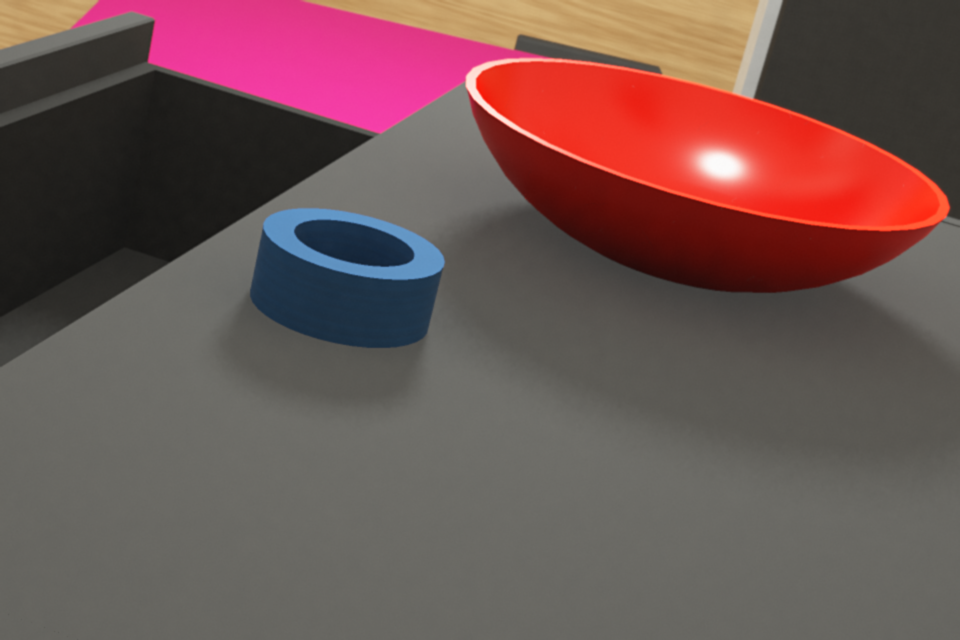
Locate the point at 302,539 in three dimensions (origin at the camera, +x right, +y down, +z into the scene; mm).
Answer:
(-35, 43, 349)

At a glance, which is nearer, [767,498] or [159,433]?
[159,433]

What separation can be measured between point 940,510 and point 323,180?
229 mm

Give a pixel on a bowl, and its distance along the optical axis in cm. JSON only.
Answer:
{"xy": [701, 163], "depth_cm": 63.9}

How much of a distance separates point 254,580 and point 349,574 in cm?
2.0

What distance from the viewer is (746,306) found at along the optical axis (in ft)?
1.804

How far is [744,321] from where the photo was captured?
536mm

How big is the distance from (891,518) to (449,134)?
0.281 metres

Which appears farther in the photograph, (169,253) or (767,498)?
(169,253)

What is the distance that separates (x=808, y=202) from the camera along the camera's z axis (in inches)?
24.46

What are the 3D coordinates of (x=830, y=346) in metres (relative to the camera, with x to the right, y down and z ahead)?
(0.105, 0.008, 0.533)

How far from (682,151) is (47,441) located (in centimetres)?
33.4

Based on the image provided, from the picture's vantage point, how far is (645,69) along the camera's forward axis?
2.724m

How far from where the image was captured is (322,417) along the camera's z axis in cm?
40.3

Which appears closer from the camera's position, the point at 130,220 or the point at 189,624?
the point at 189,624

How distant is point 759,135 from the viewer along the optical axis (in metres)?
0.641

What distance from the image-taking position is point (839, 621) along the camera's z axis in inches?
14.56

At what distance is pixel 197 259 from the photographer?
0.476m
